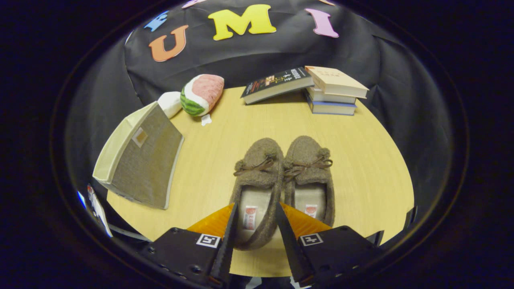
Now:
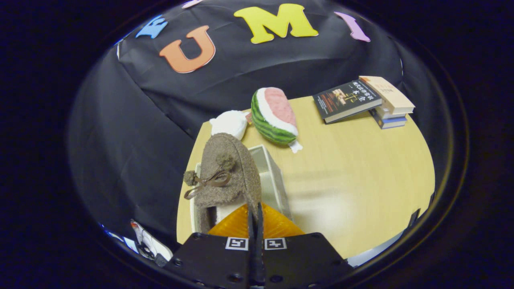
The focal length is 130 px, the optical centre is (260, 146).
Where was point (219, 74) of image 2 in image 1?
[183, 64]
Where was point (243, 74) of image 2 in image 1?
[200, 65]
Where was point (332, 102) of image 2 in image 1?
[258, 85]
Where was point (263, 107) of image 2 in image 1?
[188, 85]
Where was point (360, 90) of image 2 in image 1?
[292, 74]
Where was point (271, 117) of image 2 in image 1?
[188, 92]
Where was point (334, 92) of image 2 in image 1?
[267, 78]
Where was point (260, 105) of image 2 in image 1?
[188, 84]
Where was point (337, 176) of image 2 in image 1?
[225, 148]
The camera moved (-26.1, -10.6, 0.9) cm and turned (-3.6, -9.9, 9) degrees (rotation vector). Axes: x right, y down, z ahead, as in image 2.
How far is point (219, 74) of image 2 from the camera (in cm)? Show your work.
Same point in image 1: (183, 64)
Lens distortion: too large to triangulate
Depth by eye ≈ 56.9 cm
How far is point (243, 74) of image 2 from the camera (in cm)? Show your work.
Same point in image 1: (200, 65)
Lens distortion: too large to triangulate
Depth by eye ≈ 58.1 cm
